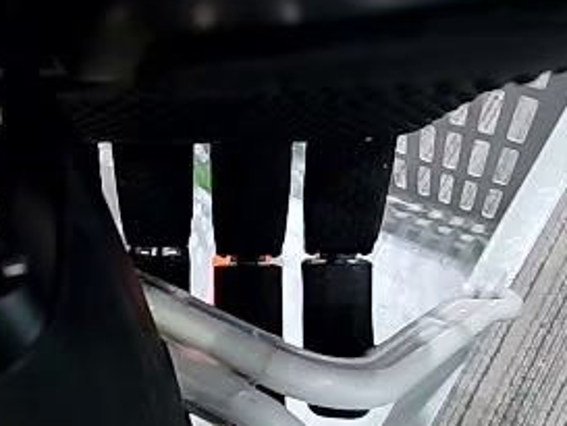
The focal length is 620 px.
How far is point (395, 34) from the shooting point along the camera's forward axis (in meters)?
0.054

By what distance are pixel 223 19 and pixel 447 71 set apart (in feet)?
0.069

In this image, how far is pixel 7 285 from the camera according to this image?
1.99 inches

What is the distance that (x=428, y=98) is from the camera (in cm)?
7.0

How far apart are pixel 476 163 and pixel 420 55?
329 mm

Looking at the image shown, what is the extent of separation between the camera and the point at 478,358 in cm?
62.4

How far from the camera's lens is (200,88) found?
0.202 feet

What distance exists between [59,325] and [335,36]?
33 millimetres

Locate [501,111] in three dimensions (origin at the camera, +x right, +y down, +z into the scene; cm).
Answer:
(10.5, -4.7, 34.1)

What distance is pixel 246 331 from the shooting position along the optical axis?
125 mm

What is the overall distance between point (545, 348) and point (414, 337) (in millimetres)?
529

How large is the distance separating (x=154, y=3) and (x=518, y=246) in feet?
0.670

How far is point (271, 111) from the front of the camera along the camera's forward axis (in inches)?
2.83

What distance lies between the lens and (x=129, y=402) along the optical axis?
0.203ft

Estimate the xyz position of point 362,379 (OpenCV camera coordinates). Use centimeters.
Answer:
(1.7, 3.5, 13.0)

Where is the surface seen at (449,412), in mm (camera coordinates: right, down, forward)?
(158, 189, 595)

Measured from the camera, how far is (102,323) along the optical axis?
0.191 feet
